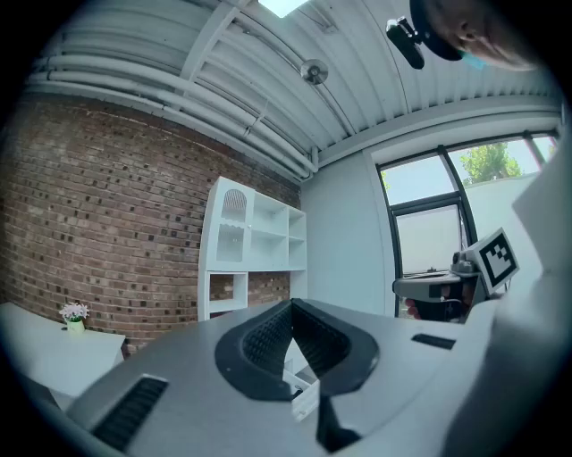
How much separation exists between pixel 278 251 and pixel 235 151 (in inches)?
45.36

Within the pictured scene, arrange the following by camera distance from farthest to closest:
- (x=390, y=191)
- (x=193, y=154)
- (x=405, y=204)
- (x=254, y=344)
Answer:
(x=390, y=191) → (x=405, y=204) → (x=193, y=154) → (x=254, y=344)

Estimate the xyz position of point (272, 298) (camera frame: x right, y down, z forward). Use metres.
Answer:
(-0.137, 0.753, 1.345)

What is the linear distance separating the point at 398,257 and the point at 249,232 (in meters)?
1.496

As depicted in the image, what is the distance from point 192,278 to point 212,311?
34.5cm

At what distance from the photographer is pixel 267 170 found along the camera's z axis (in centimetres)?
159.5

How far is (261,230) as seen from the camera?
104.6 cm

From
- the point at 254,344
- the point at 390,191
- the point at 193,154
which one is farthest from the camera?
the point at 390,191

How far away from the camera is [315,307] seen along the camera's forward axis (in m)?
0.091

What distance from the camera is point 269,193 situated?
1558 millimetres

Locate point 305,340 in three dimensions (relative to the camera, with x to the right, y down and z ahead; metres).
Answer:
(0.015, 0.083, 0.082)

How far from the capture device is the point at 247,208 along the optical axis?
3.151ft

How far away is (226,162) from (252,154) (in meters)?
0.342

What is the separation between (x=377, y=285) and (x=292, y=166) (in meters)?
1.564

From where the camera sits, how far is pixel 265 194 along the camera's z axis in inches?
59.86

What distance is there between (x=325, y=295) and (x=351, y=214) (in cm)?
95.6

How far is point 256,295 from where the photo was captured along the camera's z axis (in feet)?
4.017

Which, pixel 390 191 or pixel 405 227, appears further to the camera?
pixel 390 191

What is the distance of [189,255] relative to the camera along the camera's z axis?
884 mm

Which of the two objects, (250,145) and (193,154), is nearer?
(193,154)

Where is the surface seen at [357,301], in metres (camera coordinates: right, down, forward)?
(0.725, 0.736, 1.168)

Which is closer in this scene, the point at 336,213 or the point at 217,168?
the point at 217,168

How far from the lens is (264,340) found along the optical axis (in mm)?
70
